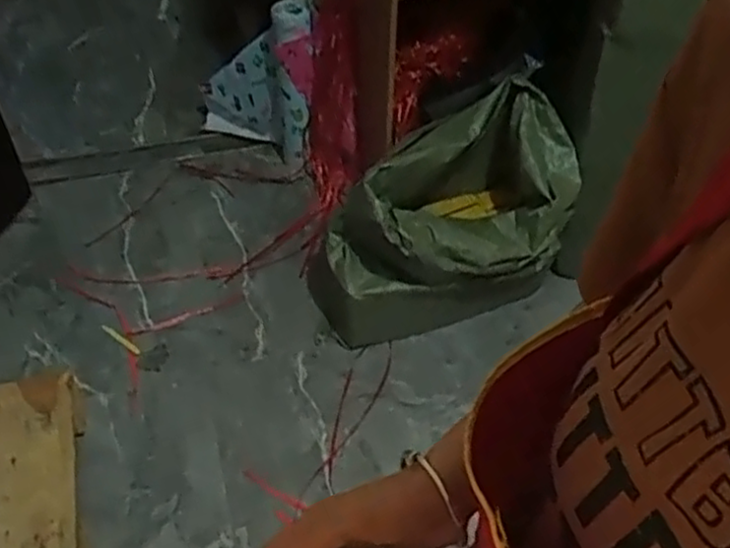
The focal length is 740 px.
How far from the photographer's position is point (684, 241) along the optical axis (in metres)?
0.243

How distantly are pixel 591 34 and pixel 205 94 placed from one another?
125.1 cm

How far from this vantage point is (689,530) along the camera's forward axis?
0.212 metres

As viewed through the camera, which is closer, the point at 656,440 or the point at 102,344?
the point at 656,440

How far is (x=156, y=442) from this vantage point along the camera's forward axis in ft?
5.235

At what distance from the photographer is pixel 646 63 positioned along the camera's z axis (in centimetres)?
153.1

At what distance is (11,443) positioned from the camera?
4.778 feet

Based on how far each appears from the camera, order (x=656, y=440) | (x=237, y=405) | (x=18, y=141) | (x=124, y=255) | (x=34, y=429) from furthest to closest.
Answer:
(x=18, y=141) > (x=124, y=255) > (x=237, y=405) > (x=34, y=429) > (x=656, y=440)

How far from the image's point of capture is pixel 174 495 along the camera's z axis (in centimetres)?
152.0

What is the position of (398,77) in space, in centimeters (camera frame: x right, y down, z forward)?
(8.4, -49.6, 186.1)

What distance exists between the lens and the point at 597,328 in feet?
0.991

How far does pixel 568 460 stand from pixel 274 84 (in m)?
2.042

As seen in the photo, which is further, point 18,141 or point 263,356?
point 18,141

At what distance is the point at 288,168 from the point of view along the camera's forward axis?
2.279m

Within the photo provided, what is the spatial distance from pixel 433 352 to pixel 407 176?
1.567 feet

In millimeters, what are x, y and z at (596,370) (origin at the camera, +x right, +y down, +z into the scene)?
(83, 34, 265)

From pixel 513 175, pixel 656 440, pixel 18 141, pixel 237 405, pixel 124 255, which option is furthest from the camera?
pixel 18 141

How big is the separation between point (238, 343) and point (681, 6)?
4.145 ft

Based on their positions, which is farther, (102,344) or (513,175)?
(513,175)

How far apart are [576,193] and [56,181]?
1.432 meters

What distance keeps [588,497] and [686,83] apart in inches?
5.99

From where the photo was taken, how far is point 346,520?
1.270ft

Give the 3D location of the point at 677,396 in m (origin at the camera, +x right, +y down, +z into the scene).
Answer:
(0.094, 0.037, 0.223)
